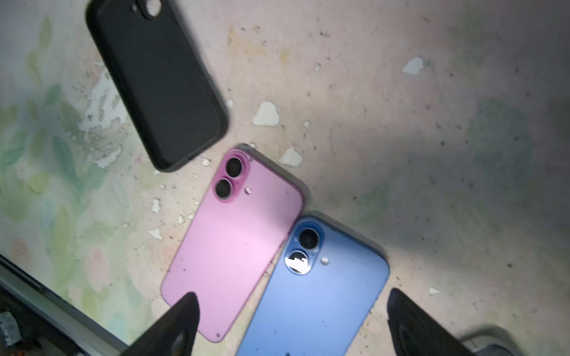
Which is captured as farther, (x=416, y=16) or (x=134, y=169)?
(x=134, y=169)

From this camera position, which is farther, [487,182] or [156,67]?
[156,67]

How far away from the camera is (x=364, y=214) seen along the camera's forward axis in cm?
14.0

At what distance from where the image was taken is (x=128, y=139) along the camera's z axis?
18.2 centimetres

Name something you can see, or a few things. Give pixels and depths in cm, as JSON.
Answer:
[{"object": "blue phone", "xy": [318, 296], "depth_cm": 14.6}, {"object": "pink phone", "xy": [231, 246], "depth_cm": 16.4}]

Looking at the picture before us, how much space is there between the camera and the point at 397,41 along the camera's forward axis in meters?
0.127

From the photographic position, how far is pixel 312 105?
0.142 meters

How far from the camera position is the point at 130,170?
7.26 inches

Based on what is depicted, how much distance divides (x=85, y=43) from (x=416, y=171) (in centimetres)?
29.5

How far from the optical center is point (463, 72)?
0.394ft

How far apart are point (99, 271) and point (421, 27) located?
33.5 centimetres

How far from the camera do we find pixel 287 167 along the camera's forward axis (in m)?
0.151

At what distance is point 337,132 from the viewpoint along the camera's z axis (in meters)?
0.140

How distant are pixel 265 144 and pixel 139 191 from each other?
0.128 meters

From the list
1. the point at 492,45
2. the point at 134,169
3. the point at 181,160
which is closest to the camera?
the point at 492,45

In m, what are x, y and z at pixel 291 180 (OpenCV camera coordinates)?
(0.002, -0.004, 0.151)

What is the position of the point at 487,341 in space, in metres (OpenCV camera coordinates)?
(0.127, 0.093, 0.128)

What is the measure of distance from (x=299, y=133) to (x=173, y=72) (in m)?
0.117
